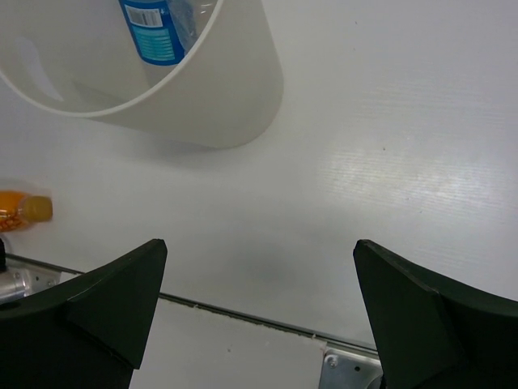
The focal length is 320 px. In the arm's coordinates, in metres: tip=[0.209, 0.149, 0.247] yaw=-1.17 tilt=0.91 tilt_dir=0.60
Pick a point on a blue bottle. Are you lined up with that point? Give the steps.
Blue bottle: pixel (157, 28)
Spot straight below the gripper: (314, 220)
Offset right in the image ≈ -0.119 m
Offset up in the image ≈ 0.178 m
Image right, in the arm's axes = (cos(yaw), sin(yaw)) = (cos(-1.17), sin(-1.17)) = (0.390, -0.921)
Image up, in the arm's axes = (-sin(yaw), cos(yaw)) = (0.921, 0.390)
Move = offset right · image right + offset up · image up = -0.119 · (0.390, -0.921) + 0.178 · (0.921, 0.390) = (0.118, 0.179) m
New position = tip + move = (0.209, 0.149) + (0.118, 0.179) = (0.327, 0.328) m
Length of the move = √(0.118² + 0.179²) = 0.214 m
Lined up (within 0.02 m)? 0.214 ≥ 0.02, so no
